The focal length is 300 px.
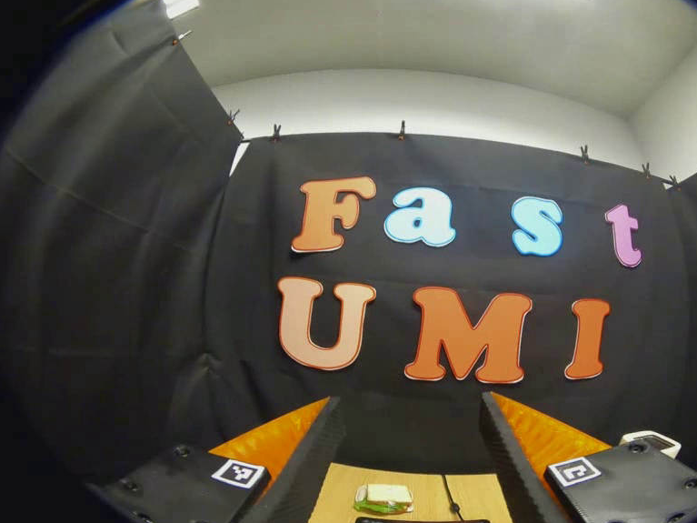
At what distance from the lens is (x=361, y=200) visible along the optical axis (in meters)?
0.98

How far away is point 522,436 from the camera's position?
80 mm

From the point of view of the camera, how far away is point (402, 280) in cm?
82.0

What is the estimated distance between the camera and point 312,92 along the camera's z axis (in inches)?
97.08

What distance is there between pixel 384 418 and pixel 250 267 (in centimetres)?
69.5

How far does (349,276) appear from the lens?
866 mm

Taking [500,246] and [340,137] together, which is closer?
[500,246]

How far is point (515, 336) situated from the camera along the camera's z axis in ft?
2.23

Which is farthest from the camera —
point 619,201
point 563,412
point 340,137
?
point 340,137

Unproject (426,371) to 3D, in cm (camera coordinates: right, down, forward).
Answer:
(20.5, 34.6, 72.6)

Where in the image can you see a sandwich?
(382,499)

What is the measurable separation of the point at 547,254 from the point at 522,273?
0.12m

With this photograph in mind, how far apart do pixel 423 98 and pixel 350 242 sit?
6.806ft

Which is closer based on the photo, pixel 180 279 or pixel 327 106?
pixel 180 279

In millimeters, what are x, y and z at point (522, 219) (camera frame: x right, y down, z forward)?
(552, -159, 806)

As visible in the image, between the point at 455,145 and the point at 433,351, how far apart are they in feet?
2.87

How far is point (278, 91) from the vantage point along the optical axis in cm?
260.0

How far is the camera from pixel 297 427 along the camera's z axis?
110 mm
